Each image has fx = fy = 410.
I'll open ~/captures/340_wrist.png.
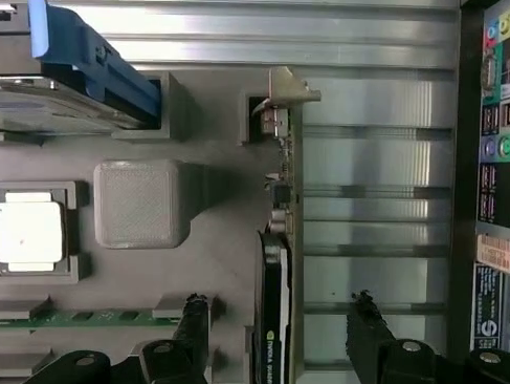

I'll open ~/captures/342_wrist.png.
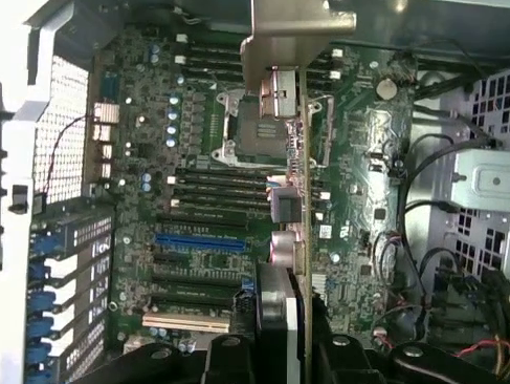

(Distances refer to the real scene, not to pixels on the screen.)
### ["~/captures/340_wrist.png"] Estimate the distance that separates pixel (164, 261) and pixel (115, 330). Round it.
distance from pixel (164, 261) to pixel (115, 330) is roughly 2 inches

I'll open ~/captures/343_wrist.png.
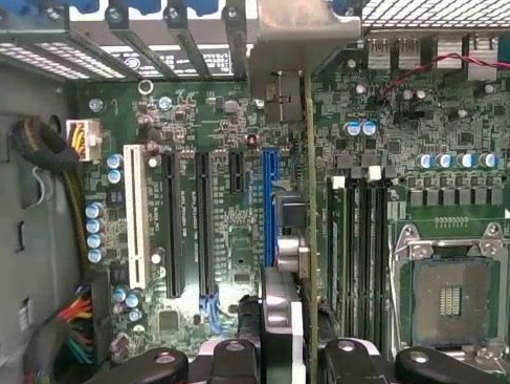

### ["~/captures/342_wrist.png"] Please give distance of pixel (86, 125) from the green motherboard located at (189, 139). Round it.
The distance of pixel (86, 125) from the green motherboard located at (189, 139) is about 4 inches.

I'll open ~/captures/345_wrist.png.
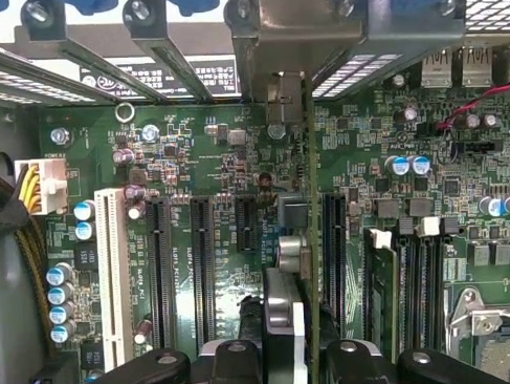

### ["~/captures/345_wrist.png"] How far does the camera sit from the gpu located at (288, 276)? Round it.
The camera is separated from the gpu located at (288, 276) by 5 inches.

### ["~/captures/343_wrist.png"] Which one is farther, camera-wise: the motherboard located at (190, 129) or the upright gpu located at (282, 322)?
Ranking the motherboard located at (190, 129) and the upright gpu located at (282, 322) by depth, the farther comes out as the motherboard.

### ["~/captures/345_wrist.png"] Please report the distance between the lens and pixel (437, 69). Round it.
Pixel (437, 69) has a depth from the camera of 7 inches.

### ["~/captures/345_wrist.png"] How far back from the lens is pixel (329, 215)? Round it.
Pixel (329, 215) lies at roughly 7 inches from the camera.

